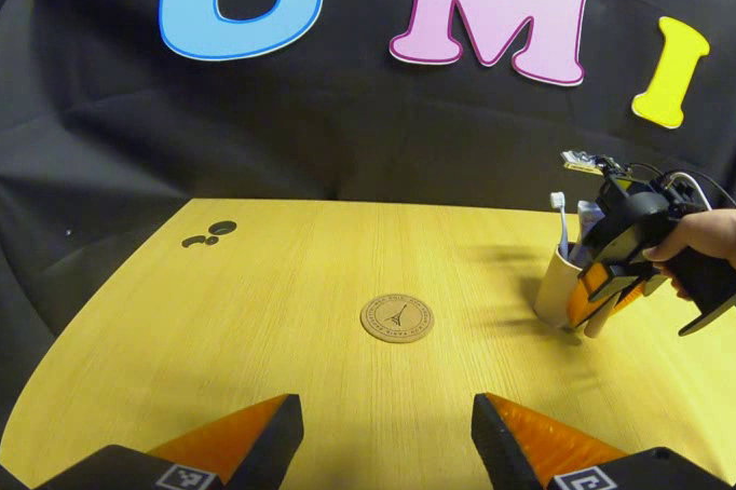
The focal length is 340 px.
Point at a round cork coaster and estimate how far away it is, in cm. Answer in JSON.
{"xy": [397, 318], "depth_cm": 41.8}
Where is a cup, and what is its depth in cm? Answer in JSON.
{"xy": [558, 289], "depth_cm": 39.3}
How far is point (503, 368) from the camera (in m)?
0.36
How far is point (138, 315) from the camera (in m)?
0.36
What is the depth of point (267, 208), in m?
0.64
